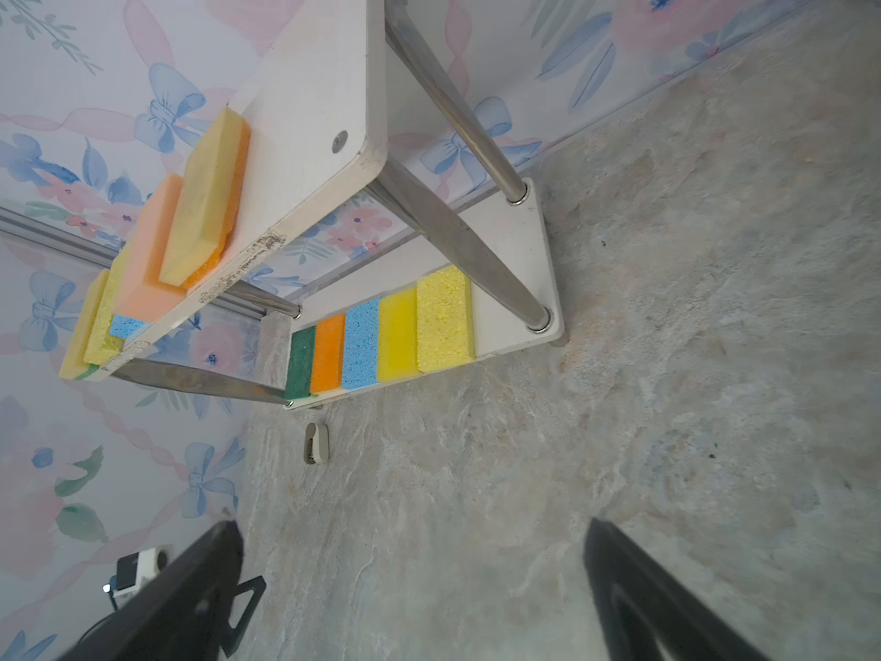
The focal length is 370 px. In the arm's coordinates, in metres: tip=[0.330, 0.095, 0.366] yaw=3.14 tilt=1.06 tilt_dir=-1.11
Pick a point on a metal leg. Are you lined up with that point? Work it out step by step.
Metal leg: pixel (405, 39)
Where the gripper would land if it went straight down: (645, 516)
Error right in the image ≈ -0.046 m
Error up in the image ≈ 0.326 m
Image right, in the arm's axes = (cos(yaw), sin(yaw)) = (cos(3.14), sin(3.14)) = (-1.000, 0.002)
Image up, in the arm's axes = (-sin(yaw), cos(yaw)) = (-0.002, -1.000)
Move = error right × image right + error up × image up = -0.046 × (-1.000, 0.002) + 0.326 × (-0.002, -1.000) = (0.045, -0.326) m
Goal = tip + move = (0.330, 0.095) + (0.045, -0.326) = (0.375, -0.231) m
Distance to move = √(0.045² + (-0.326)²) = 0.329 m
Lined up (within 0.02 m)? 0.329 ≥ 0.02, so no
